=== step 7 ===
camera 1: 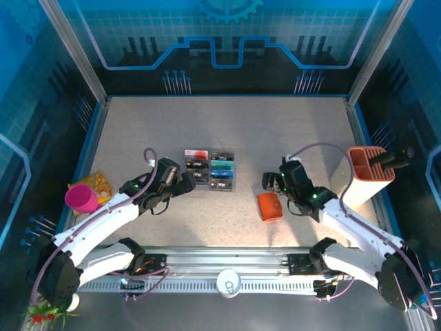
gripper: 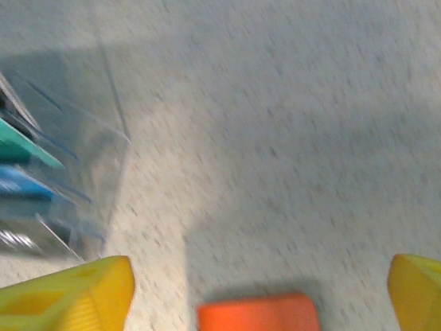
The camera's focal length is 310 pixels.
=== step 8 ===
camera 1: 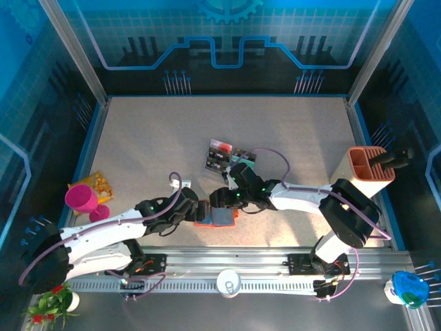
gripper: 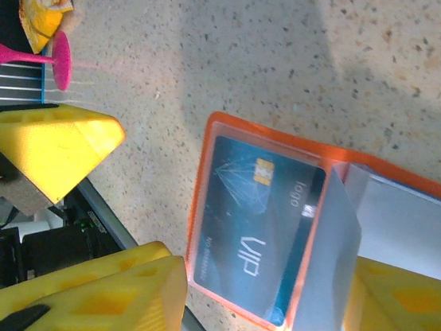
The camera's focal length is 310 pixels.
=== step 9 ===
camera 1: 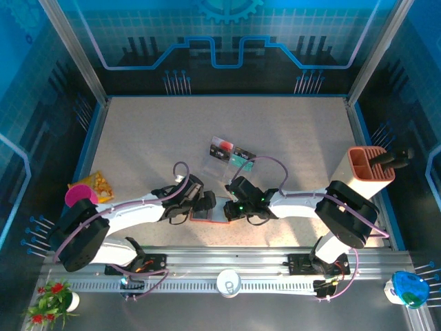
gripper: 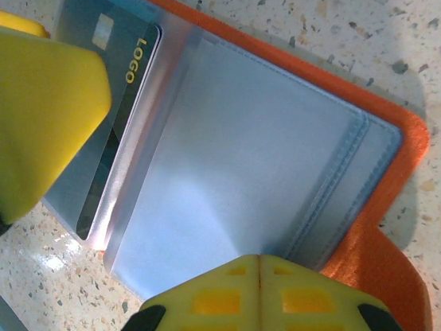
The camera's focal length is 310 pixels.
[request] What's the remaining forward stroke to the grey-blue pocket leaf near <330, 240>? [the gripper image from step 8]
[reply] 1.3 centimetres
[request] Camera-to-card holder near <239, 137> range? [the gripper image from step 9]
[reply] 9.3 centimetres
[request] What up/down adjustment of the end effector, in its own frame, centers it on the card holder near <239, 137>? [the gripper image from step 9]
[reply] up 3.6 centimetres
